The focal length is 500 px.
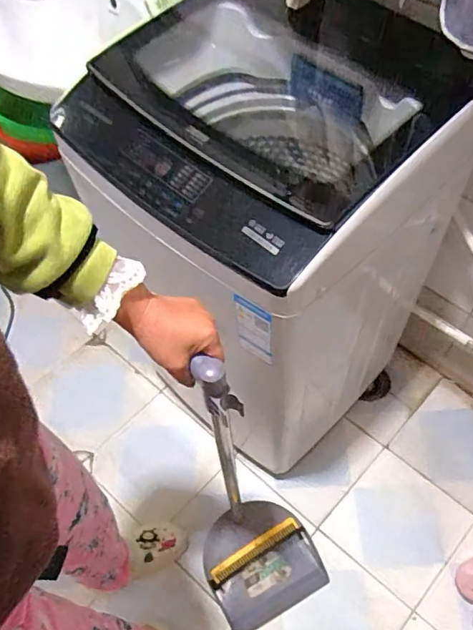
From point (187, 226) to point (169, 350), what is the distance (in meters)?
0.24

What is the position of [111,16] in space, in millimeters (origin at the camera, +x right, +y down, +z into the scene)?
(-280, -683, 1345)

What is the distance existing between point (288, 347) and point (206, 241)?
0.96 metres

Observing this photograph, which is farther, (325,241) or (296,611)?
(296,611)

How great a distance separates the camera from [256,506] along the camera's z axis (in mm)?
1159

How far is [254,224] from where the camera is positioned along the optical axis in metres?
0.67

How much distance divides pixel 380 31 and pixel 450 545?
1124 millimetres

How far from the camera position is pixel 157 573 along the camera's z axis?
46.12 inches

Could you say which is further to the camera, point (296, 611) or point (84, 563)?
point (296, 611)

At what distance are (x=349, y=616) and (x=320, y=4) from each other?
1.23 m

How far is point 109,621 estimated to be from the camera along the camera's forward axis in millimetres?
881

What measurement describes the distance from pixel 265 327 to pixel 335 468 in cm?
77.8

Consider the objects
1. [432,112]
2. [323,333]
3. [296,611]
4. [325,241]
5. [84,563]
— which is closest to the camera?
[325,241]

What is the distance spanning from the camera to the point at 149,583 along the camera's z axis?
1150 millimetres

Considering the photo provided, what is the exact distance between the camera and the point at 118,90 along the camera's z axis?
2.666ft

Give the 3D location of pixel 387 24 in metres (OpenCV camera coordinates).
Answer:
(0.243, -0.434, 0.834)

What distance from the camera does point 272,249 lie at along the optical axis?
0.65 meters

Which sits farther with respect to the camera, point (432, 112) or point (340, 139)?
point (340, 139)

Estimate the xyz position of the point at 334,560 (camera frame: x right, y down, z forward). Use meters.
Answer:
(0.256, 0.638, 1.174)

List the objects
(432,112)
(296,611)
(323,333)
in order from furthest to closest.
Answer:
(323,333) → (296,611) → (432,112)

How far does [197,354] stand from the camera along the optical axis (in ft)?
1.79

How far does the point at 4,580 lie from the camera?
0.29m

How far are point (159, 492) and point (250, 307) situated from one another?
32.90 inches
